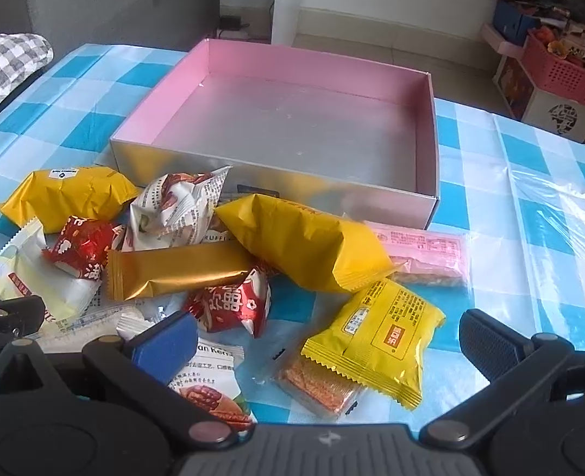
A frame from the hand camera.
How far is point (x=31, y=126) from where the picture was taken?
35.8cm.
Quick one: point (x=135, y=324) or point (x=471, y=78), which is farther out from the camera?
Point (x=471, y=78).
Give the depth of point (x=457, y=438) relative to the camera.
5.4cm.
